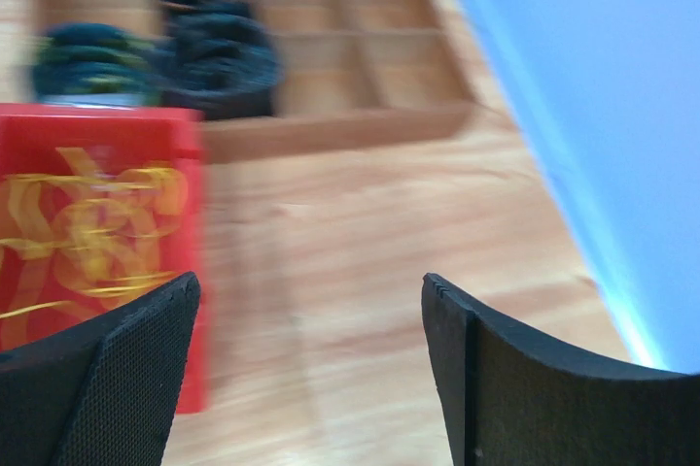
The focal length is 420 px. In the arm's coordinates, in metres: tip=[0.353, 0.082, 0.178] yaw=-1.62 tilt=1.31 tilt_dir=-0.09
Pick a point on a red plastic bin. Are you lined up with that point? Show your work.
Red plastic bin: at (129, 138)
Where the gripper would land if it went straight down: (282, 354)
Error right in the picture ≈ -0.108 m
Error up in the picture ≈ 0.121 m
Picture right, in the arm's axes = (cos(yaw), sin(yaw)) = (cos(-1.62), sin(-1.62)) = (-0.049, -0.999)
Picture up, in the arm's axes = (-sin(yaw), cos(yaw)) = (0.999, -0.049)
Move = error right × picture right + error up × picture up = -0.108 × (-0.049, -0.999) + 0.121 × (0.999, -0.049) = (0.126, 0.102) m
Target = tip + move = (0.353, 0.082) + (0.126, 0.102) = (0.479, 0.184) m
Length of the move = √(0.126² + 0.102²) = 0.162 m
Lined up (within 0.02 m)? 0.162 ≥ 0.02, so no
